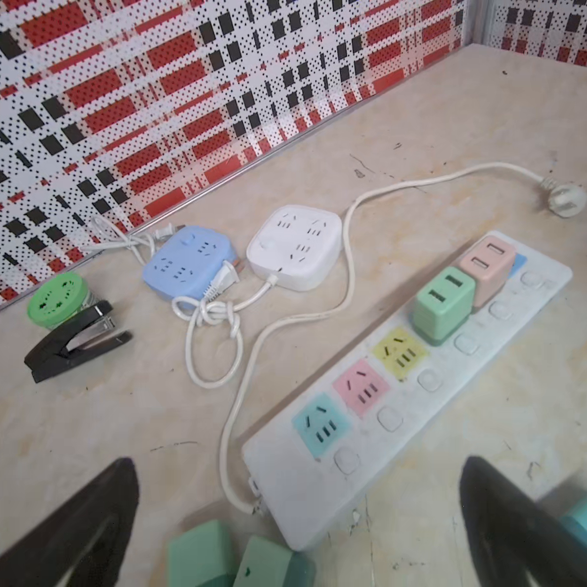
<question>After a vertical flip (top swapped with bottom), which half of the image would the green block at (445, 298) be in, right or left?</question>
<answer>right</answer>
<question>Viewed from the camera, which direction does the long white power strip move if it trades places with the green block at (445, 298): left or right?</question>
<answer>right</answer>
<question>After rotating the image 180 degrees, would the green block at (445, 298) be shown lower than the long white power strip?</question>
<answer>yes</answer>
